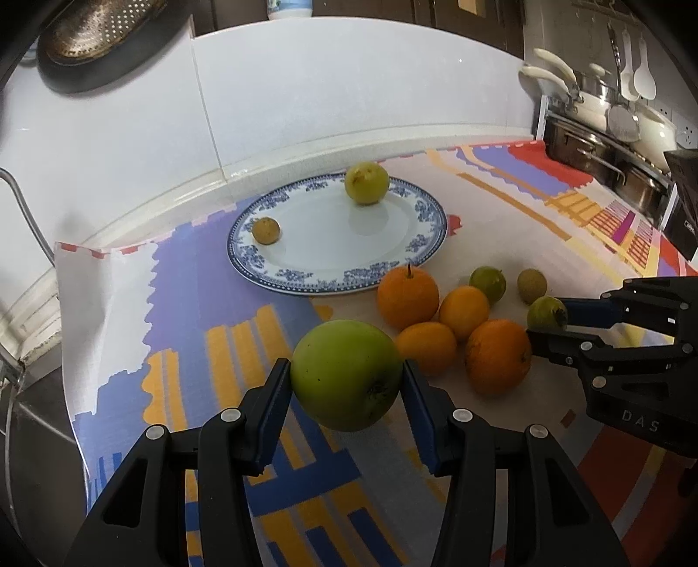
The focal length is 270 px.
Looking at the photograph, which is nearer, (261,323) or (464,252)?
(261,323)

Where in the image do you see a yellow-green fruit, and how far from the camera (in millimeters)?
[366, 182], 259 millimeters

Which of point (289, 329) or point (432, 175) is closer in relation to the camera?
point (289, 329)

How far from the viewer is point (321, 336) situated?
0.10m

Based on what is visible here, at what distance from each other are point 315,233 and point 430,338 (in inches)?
6.45

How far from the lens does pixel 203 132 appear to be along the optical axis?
0.801 feet

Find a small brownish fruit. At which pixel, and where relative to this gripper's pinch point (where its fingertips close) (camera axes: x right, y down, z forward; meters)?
(266,230), offset (-0.074, -0.096, 0.108)

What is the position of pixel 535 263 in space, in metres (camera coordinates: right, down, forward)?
(0.179, -0.031, 0.206)

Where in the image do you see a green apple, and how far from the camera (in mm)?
(346,374), 92 mm

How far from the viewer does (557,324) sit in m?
0.12

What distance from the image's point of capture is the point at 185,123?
0.22 metres

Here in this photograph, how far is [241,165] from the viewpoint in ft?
0.97

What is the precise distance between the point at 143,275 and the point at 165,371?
15.5 cm

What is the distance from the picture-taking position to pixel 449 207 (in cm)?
27.9

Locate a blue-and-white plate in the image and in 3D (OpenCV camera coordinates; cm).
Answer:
[323,244], at (-2.1, -4.8, 24.2)

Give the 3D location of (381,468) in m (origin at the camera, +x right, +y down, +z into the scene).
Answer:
(0.018, 0.087, 0.114)

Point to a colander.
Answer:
(91, 34)

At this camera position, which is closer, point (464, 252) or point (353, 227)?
point (464, 252)

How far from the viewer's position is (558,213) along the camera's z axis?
272mm

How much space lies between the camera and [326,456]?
4.77 inches

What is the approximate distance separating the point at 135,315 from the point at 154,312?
1.11 inches

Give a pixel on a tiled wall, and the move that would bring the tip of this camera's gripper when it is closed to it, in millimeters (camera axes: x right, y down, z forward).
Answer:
(305, 96), offset (-52, -290, 139)

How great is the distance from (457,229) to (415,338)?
0.529 ft
